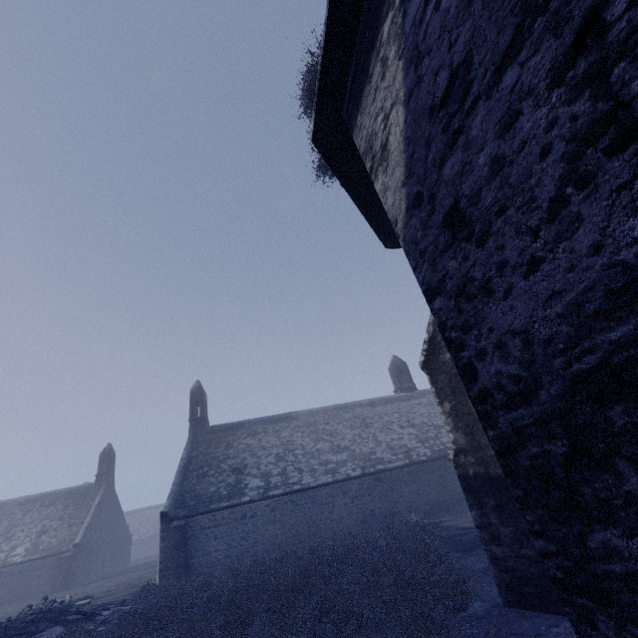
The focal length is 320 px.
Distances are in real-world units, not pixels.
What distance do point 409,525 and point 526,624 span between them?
10.3 metres

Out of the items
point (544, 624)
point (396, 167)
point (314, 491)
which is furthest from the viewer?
point (314, 491)

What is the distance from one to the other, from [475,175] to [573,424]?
1.94 meters

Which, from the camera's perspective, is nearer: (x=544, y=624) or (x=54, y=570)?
(x=544, y=624)

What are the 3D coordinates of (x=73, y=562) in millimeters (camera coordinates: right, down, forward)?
(-21376, 21203, 27750)

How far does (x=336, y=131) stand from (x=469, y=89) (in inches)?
127

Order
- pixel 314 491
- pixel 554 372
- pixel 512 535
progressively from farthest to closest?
pixel 314 491 → pixel 512 535 → pixel 554 372

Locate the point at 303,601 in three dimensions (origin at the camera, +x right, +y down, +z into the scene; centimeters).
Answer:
(-33, 597, 673)

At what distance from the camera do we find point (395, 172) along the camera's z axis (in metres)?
3.80

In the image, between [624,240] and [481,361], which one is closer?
[624,240]

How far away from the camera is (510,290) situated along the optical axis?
236 centimetres

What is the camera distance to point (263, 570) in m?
10.8

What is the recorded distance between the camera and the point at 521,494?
2.46m

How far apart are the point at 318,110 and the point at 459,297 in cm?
372

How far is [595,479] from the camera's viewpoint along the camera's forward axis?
6.25 feet

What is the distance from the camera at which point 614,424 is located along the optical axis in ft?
5.82

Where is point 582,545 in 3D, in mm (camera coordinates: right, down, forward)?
(1674, 1440, 2025)

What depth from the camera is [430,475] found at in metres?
20.8

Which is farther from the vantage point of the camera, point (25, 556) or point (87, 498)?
point (87, 498)

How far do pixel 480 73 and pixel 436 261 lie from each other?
1.51m

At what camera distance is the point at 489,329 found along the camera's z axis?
8.52 ft

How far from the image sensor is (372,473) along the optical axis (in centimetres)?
2016

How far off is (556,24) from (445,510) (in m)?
21.9
